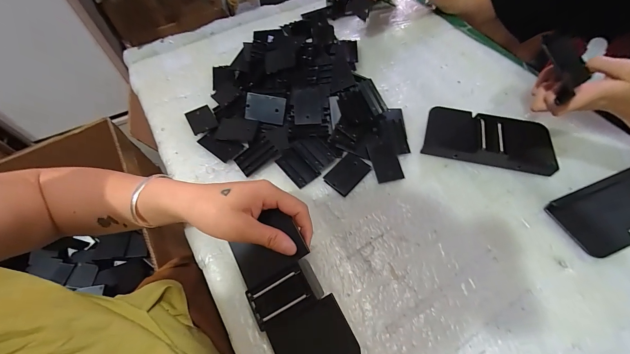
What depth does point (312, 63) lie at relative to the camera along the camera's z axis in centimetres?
41.0

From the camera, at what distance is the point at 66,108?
1.239m

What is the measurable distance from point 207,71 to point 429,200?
0.402 metres

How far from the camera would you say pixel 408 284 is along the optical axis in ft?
0.977

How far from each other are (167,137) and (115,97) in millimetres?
1184

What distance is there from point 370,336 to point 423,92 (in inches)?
14.07

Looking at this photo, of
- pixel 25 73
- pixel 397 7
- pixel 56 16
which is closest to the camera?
pixel 397 7

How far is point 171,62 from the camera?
1.552 feet

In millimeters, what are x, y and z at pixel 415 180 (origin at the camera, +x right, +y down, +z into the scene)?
(129, 5, 359)

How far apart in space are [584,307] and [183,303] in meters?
0.475

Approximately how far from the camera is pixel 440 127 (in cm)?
38.0

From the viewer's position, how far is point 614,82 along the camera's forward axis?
0.301 m

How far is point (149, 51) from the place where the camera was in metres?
0.492

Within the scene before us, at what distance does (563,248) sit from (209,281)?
15.65 inches

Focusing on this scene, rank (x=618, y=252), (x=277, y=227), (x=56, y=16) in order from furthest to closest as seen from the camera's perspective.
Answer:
1. (x=56, y=16)
2. (x=618, y=252)
3. (x=277, y=227)

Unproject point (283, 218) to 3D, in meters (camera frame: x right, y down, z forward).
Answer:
(-0.031, 0.041, 0.275)

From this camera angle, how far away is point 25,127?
45.89 inches

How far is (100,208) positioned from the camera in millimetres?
288

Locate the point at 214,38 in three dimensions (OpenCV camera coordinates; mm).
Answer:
(-179, -248, 498)

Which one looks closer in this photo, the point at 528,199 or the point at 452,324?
the point at 452,324

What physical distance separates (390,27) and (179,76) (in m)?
0.392

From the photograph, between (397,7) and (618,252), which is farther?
(397,7)

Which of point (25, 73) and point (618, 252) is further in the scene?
point (25, 73)
